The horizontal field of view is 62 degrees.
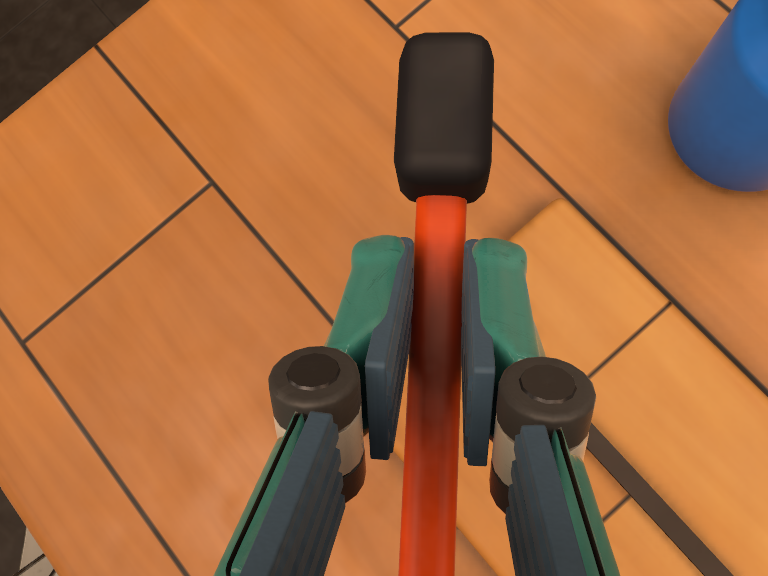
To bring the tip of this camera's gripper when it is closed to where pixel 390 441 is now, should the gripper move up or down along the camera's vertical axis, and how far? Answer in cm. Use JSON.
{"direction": "down", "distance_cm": 2.1}

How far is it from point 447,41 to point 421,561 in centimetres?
11.3

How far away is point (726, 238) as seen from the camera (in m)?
0.283

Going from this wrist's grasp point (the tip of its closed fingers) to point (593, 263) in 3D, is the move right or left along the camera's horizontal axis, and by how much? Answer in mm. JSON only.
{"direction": "right", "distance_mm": 79}

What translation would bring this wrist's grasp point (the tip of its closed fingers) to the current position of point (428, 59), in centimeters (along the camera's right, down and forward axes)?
(-0.1, -5.8, 0.6)

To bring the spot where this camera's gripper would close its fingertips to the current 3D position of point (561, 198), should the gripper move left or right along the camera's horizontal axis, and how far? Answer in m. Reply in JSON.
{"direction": "right", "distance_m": 0.067}

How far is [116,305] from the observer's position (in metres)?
0.306

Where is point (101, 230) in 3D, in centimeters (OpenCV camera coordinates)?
(-14.0, -2.8, 31.5)

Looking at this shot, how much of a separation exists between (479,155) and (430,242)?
2.2cm

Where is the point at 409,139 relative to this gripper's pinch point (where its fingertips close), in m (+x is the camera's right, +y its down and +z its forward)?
(-0.005, -0.039, 0.004)

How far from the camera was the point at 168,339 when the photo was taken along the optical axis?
30.0 cm

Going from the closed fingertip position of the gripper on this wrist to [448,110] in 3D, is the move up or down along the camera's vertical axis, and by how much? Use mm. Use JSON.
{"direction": "up", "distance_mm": 46}

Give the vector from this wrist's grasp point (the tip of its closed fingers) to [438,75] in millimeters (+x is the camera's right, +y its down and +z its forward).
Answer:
(1, -54, 5)

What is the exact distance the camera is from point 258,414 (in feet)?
0.948

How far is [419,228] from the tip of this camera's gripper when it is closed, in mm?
25

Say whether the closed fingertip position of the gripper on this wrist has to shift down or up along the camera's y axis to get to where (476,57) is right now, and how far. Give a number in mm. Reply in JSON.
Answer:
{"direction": "up", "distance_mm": 58}

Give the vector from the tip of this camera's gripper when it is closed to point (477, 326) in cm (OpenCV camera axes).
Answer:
(0.6, 0.0, -2.2)

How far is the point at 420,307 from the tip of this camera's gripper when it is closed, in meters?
0.009

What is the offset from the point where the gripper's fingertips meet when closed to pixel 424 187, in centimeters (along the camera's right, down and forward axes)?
(-0.2, -3.0, 0.8)
